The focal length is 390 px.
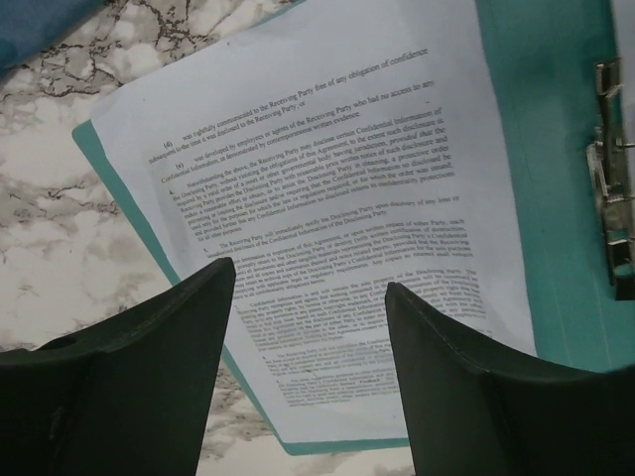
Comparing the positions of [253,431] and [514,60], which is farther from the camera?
[253,431]

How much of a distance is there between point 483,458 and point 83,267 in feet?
0.98

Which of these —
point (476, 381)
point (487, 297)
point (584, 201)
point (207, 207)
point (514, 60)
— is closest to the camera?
point (476, 381)

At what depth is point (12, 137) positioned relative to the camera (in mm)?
243

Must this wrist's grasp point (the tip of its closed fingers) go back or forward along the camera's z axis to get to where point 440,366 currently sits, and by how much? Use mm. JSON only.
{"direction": "back", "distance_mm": 67}

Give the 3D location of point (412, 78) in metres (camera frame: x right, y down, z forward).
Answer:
(0.043, -0.077, 0.181)

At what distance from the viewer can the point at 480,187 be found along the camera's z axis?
19.4cm

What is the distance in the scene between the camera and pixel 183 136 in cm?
21.4

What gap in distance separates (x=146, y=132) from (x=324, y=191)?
103 mm

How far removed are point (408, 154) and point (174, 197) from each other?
5.50 inches

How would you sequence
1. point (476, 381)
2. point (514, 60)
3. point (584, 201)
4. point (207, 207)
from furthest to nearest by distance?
point (207, 207) → point (584, 201) → point (514, 60) → point (476, 381)

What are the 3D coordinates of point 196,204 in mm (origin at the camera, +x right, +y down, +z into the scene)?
(-75, -23, 236)

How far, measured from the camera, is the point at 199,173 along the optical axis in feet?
0.74

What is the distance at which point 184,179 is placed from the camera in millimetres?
228

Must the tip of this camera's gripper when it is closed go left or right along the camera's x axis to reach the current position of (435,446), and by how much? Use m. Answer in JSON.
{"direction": "right", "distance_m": 0.032}

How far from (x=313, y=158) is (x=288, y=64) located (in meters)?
0.05

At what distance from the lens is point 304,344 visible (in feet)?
0.90

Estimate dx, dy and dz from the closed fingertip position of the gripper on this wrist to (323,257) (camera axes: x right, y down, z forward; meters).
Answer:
(0.009, -0.010, 0.087)

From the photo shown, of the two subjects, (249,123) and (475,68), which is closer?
(475,68)

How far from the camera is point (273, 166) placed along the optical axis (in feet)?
0.70

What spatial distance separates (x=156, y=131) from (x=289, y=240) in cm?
9.6

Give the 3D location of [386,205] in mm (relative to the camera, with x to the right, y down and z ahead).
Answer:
(36, -20, 212)

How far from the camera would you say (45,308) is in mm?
316

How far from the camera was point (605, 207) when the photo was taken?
0.18m

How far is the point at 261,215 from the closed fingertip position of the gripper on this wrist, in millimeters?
93

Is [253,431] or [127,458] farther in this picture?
[253,431]

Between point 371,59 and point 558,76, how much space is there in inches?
3.25
